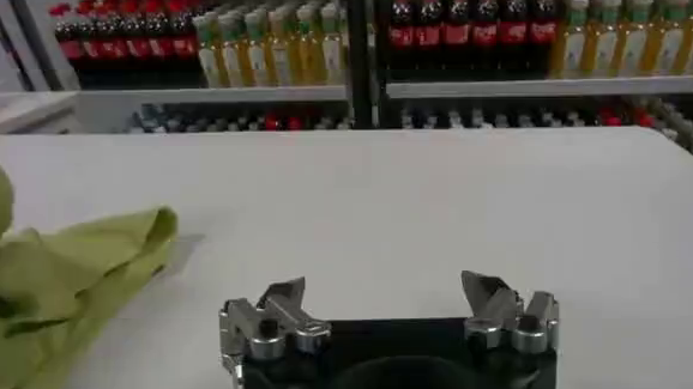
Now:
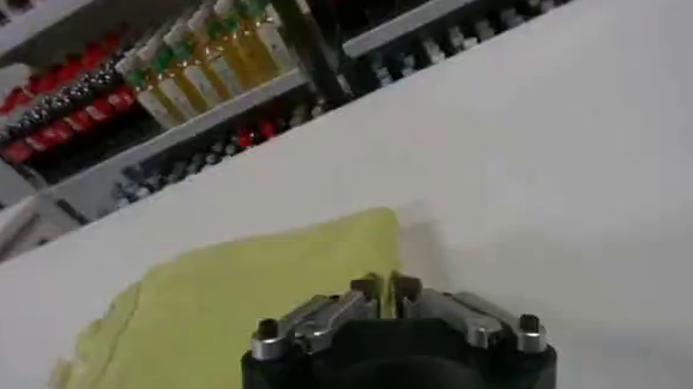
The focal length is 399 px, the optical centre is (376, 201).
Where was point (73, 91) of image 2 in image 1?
[147, 22]
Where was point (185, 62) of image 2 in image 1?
[252, 41]
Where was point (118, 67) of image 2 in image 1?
[195, 20]
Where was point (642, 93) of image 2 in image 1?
[586, 199]
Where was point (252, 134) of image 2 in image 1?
[277, 123]
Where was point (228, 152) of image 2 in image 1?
[251, 128]
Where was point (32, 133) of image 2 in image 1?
[92, 40]
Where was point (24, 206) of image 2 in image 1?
[63, 98]
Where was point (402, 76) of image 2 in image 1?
[423, 128]
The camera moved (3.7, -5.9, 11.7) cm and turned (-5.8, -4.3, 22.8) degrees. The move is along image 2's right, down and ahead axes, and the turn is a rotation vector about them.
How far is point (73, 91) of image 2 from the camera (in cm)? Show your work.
Same point in image 1: (147, 22)
Lens distortion: small
Corrected for the turn = (147, 22) rotated by (5.8, 4.3, -22.8) degrees = (119, 80)
Parallax in x = 119 - 73 = 46 px
Pixels from centre = 119 - 376 = -257 px
Depth = (focal length * move right - pixels from centre * move ahead) / parallax = (399 * 3.7 - (-257) * 11.7) / 46 = (1476.3 - (-3006.9)) / 46 = 4483.2 / 46 = 97.5 cm
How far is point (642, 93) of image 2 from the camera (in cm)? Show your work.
Same point in image 1: (586, 199)
Lens distortion: small
Corrected for the turn = (586, 199) rotated by (5.8, 4.3, -22.8) degrees = (602, 66)
Parallax in x = 602 - 642 = -40 px
Pixels from centre = 602 - 376 = 226 px
Depth = (focal length * move right - pixels from centre * move ahead) / parallax = (399 * 3.7 - 226 * 11.7) / (-40) = (1476.3 - 2644.2) / (-40) = -1167.9 / (-40) = 29.2 cm
